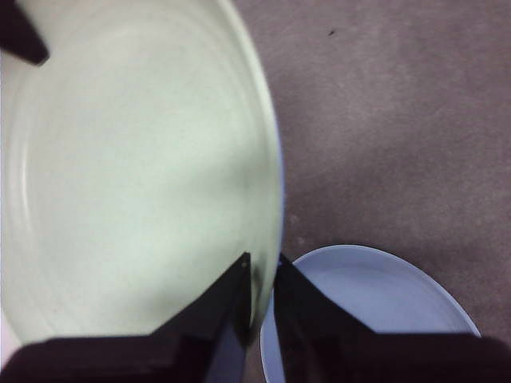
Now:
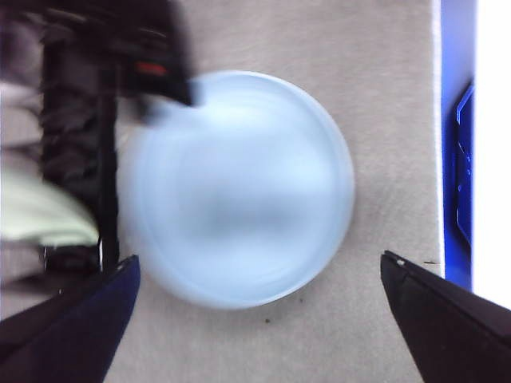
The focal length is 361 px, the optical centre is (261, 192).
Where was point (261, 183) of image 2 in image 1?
[387, 320]
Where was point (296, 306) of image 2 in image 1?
out of view
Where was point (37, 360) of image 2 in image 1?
on the gripper
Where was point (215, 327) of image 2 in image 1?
out of view
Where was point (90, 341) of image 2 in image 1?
on the gripper
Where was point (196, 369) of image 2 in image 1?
out of view
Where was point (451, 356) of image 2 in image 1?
on the gripper
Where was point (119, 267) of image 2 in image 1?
on the gripper
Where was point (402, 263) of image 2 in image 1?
on the gripper
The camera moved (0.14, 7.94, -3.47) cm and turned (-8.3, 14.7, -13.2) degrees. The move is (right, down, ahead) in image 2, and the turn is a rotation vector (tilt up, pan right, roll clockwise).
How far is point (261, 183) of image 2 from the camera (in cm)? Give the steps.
Same point in image 1: (387, 320)
Lens distortion: small
Corrected for the turn = (387, 320) rotated by (8.3, -14.7, 13.2) degrees = (264, 272)
Parallax in y = 272 − 183 = 89 px
Pixels from centre = 272 − 192 = 80 px
Depth = (focal length × move down − pixels from centre × move ahead) ÷ parallax = (361 × 7.94 − 80 × (-3.47)) ÷ 89 = (2866.34 − (-277.6)) ÷ 89 = 3143.94 ÷ 89 = 35.3 cm
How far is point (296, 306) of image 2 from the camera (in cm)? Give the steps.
Same point in image 1: out of view, so can't triangulate
Estimated depth ≈ 34.5 cm
